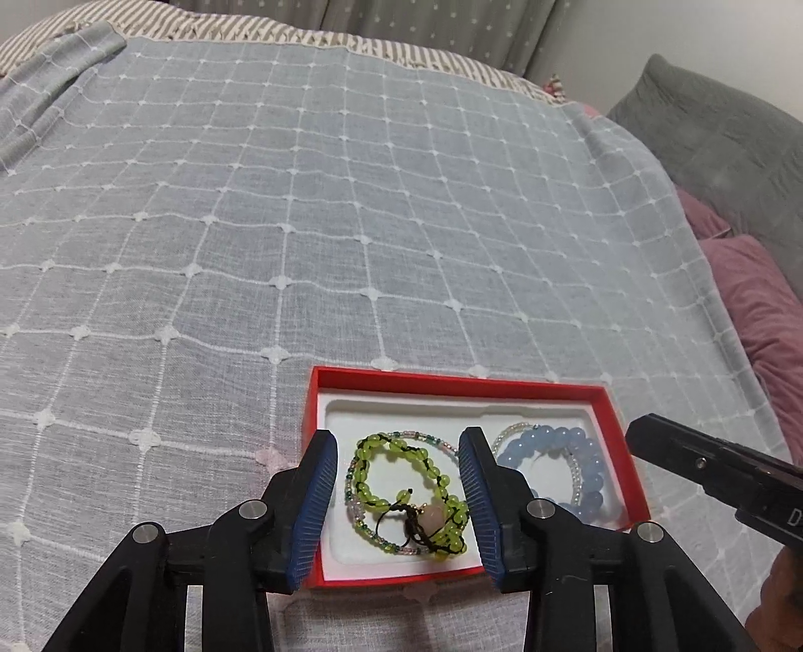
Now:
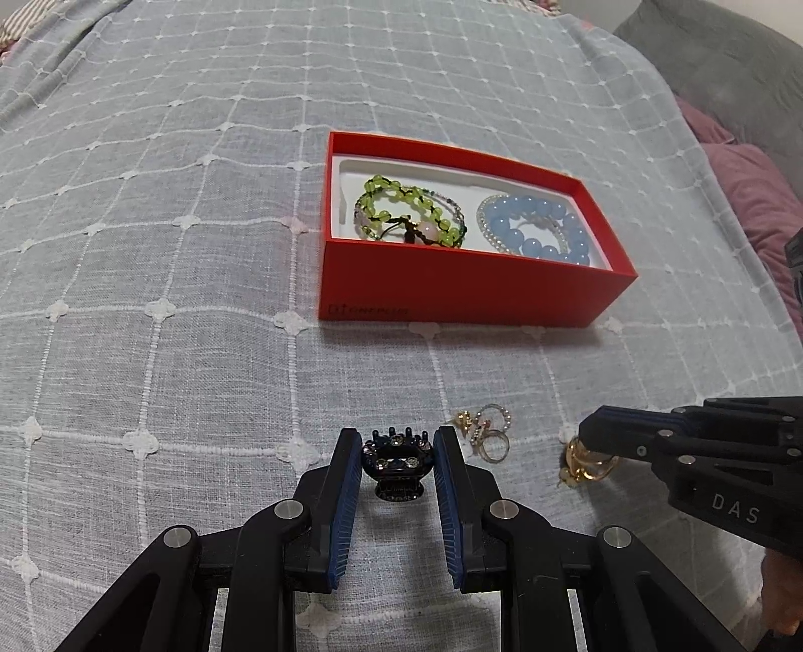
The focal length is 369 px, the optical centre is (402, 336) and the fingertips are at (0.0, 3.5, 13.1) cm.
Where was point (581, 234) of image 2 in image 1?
[597, 465]
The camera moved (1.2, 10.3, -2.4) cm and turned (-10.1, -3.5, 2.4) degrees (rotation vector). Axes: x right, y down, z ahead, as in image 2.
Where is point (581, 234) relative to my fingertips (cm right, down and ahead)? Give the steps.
In image 1: (597, 465)
Lens distortion: too large to triangulate
Depth ≈ 21.5 cm
Right of the camera ≈ 11.7 cm
Down from the camera ≈ -6.6 cm
From the fingertips = (right, down, depth) - fingertips = (11.7, -6.6, 21.5) - (0.0, 3.5, 13.1) = (11.7, -10.1, 8.4) cm
Between the fingers? no
